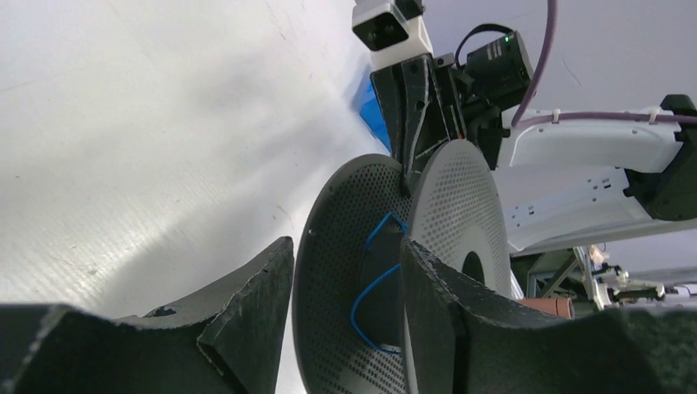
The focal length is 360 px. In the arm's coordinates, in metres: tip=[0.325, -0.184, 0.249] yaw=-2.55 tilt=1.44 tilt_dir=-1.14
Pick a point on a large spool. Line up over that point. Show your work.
Large spool: pixel (460, 205)
Spot straight below the gripper: (135, 309)
Offset right in the image ≈ 0.081 m
Offset up in the image ≈ 0.044 m
Image right, in the arm's axes = (cos(yaw), sin(yaw)) = (cos(-2.55), sin(-2.55)) = (-0.830, -0.558)
Image up, in the arm's axes = (-sin(yaw), cos(yaw)) = (0.558, -0.830)
Move = offset right * image right + offset up * image up = 0.081 * (-0.830, -0.558) + 0.044 * (0.558, -0.830) = (-0.043, -0.082) m
New position = tip + move = (0.325, -0.184) + (-0.043, -0.082) = (0.282, -0.266) m
Distance to move = sqrt((-0.043)^2 + (-0.082)^2) = 0.093 m
Lined up before the move (within 0.02 m)? 0.093 >= 0.02, so no
